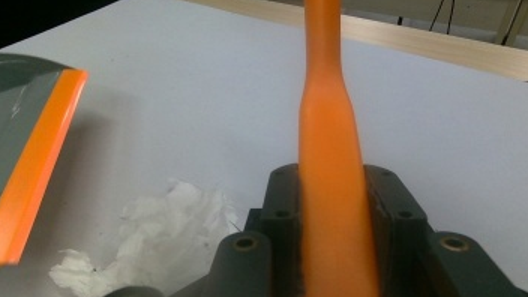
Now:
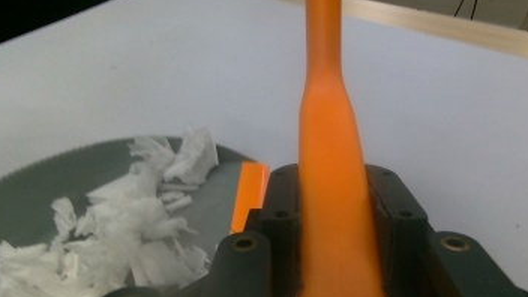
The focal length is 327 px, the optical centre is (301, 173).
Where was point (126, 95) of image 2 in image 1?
[80, 110]
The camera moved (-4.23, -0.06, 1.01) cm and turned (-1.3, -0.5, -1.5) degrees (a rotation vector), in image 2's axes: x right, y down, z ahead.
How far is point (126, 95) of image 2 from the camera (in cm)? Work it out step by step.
In image 1: (80, 110)
Lens distortion: small
With the camera's turn undone = (80, 110) rotated by (1.3, 0.5, 1.5) degrees = (85, 97)
Disparity in x = 85 − 126 = -41 px
Pixels from centre = 85 − 301 = -216 px
Depth = (focal length × move right − pixels from centre × move ahead) ÷ disparity = (327 × (-4.23) − (-216) × 1.01) ÷ (-41) = (-1383.21 − (-218.16)) ÷ (-41) = -1165.05 ÷ (-41) = 28.4 cm
